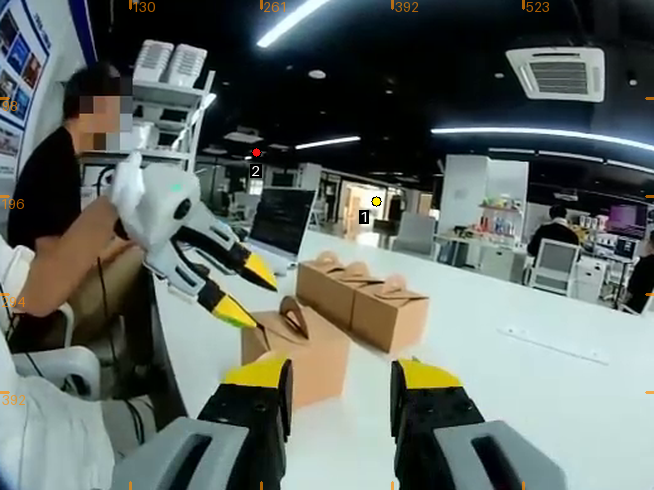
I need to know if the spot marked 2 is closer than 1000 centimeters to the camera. yep
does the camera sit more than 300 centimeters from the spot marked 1 yep
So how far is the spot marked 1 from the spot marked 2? 289 centimeters
